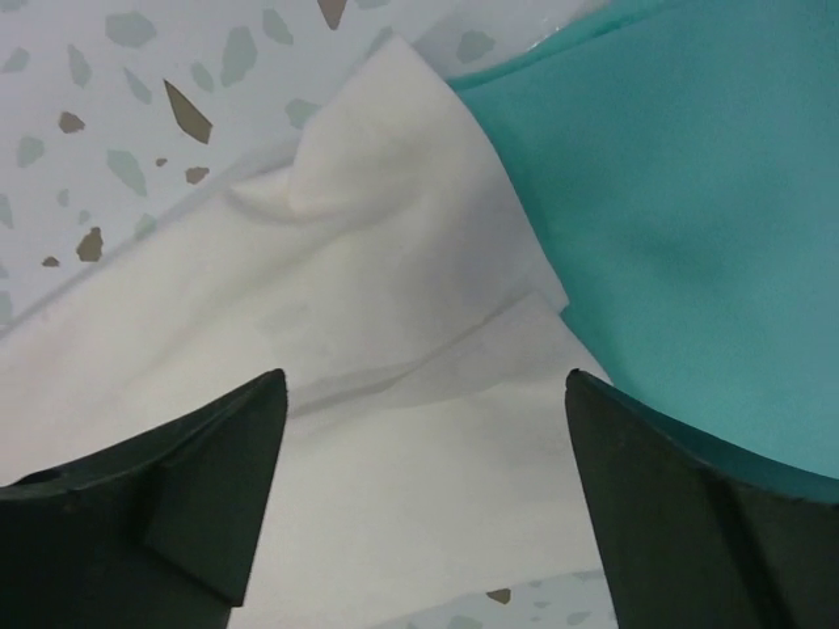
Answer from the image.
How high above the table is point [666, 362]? 0.022 m
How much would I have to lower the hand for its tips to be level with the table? 0.076 m
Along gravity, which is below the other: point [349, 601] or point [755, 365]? point [349, 601]
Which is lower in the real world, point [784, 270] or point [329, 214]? point [329, 214]
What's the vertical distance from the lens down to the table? 0.208 m
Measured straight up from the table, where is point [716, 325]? 0.023 m
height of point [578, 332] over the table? 0.018 m
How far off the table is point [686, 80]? 0.015 m
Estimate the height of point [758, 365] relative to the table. 0.024 m
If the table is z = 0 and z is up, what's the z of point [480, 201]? 0.016 m
